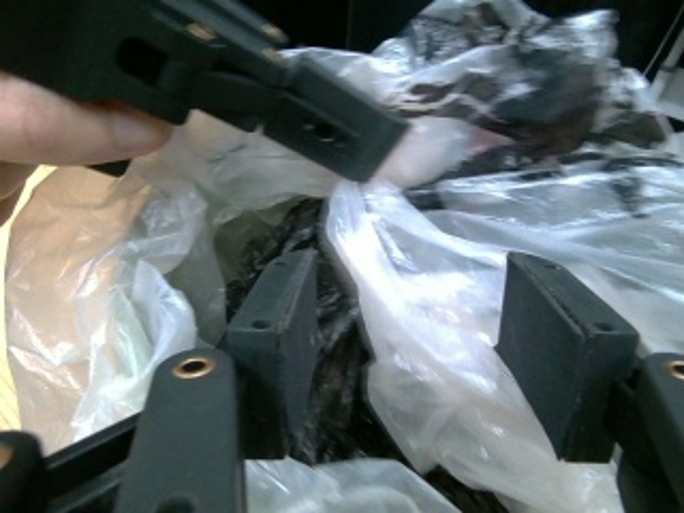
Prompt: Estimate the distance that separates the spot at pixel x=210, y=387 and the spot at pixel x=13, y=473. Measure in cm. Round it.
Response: 2 cm

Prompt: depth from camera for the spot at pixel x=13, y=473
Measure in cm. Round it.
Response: 6 cm

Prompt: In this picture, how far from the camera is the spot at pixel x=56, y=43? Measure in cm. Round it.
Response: 10 cm

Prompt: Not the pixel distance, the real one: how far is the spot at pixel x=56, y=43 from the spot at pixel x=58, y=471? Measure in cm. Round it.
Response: 8 cm

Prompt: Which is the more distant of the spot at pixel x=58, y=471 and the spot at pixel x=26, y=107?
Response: the spot at pixel x=26, y=107

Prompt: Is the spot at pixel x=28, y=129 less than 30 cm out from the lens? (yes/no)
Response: yes

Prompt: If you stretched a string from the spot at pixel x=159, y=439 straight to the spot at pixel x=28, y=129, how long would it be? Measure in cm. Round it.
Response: 9 cm

